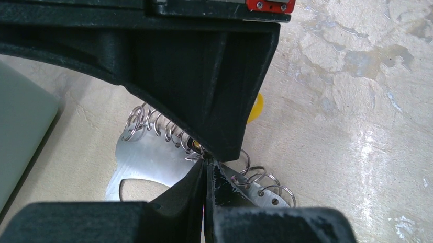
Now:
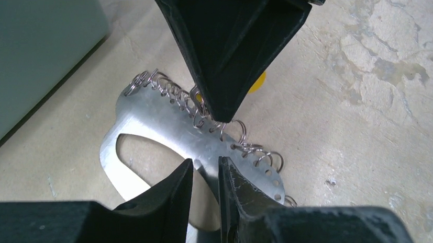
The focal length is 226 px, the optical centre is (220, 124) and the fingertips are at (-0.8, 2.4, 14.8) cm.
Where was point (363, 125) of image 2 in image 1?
[345, 139]
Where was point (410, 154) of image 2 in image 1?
[410, 162]
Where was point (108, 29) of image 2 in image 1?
[59, 103]
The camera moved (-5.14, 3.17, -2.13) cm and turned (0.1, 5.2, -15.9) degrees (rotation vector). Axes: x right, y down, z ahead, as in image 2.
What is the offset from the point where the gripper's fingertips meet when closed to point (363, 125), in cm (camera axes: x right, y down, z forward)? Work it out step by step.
Same point in image 1: (345, 139)
Lens distortion: small
With the camera's turn undone = (345, 139) rotated by (-0.1, -5.2, 15.9) degrees = (311, 168)
Shift in x = 311 - 363 = -52 px
Pixels from centre = 311 - 220 = 91 px
Depth = (focal length * move right - pixels from centre * move ahead) / shift = (226 * (-5.14) - 91 * (-2.13)) / (-52) = (-1161.64 - (-193.83)) / (-52) = -967.81 / (-52) = 18.6 cm
Right of the camera ~ 12.0 cm
Down from the camera ~ 0.1 cm
Offset = (right, down, depth) - fingertips = (12.0, 0.1, 18.6) - (-0.8, 2.4, 14.8) = (12.8, -2.3, 3.8) cm
If I closed now, would that point be between the fingertips? no
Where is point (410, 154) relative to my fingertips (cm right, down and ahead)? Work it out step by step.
Same point in image 1: (410, 162)
Lens distortion: small
With the camera's turn undone = (410, 162) rotated by (-0.1, -5.2, 15.9) degrees = (362, 205)
Shift in y = 205 - 154 = 51 px
Pixels from centre = 205 - 124 = 81 px
Depth = (focal length * move down - pixels from centre * move ahead) / shift = (226 * 3.17 - 81 * (-2.13)) / 51 = (716.42 - (-172.53)) / 51 = 888.95 / 51 = 17.4 cm
Right of the camera ~ 14.9 cm
Down from the camera ~ 2.4 cm
Offset = (right, down, depth) - fingertips = (14.9, 2.4, 17.4) - (-0.8, 2.4, 14.8) = (15.7, 0.0, 2.6) cm
If I closed now, would that point be between the fingertips? no
